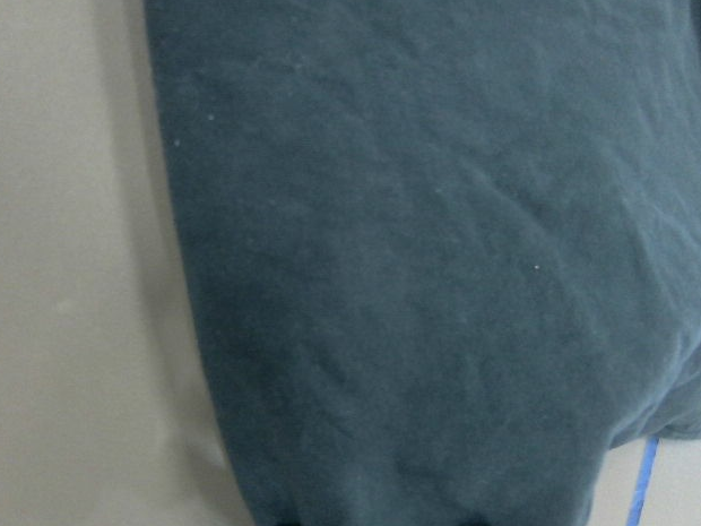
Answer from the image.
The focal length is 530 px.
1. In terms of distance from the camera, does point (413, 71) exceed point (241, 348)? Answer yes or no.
Yes
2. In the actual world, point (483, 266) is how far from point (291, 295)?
~0.064 metres
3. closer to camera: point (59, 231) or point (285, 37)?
Point (59, 231)
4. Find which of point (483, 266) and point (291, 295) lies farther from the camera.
Point (483, 266)
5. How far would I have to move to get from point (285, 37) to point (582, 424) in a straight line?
~0.150 metres
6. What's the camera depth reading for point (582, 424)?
~0.170 metres
